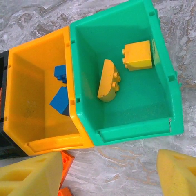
Is the robot's tool lined up with the green bin at <140, 130>, allowing 3 cm of error? Yes or no?
no
How far does the TCP still need to travel forward to reach the level of the green bin at <140, 130>?
9.8 cm
In the left-right direction, how far is the yellow-orange bin at <33, 81> from the fingers?
left by 13.9 cm
Quick one: depth of the yellow-orange bin at <33, 81>?
29.9 cm
